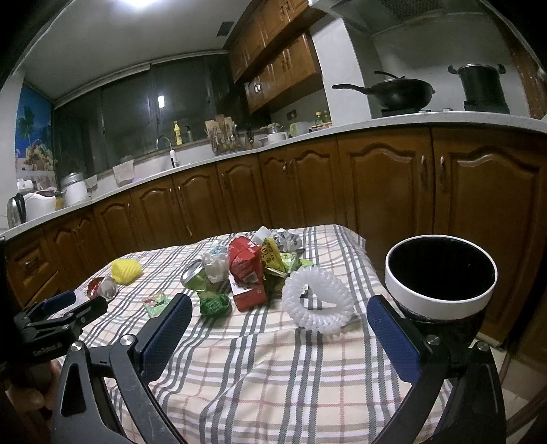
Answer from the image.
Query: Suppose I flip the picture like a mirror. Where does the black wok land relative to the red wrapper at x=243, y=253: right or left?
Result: Left.
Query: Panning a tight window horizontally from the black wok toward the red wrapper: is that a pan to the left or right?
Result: Left.
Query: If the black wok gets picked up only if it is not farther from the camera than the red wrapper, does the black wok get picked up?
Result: No.
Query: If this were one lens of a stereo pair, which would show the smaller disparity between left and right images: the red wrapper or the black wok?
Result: The black wok.
